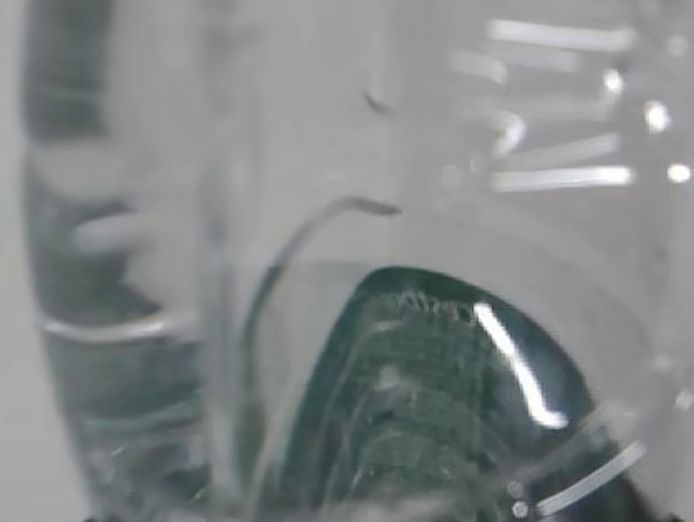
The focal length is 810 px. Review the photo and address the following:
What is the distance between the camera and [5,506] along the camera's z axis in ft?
1.163

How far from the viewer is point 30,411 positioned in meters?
0.366

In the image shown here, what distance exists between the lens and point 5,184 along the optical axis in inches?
13.16

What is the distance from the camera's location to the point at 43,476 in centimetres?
38.1

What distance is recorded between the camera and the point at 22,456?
0.362m
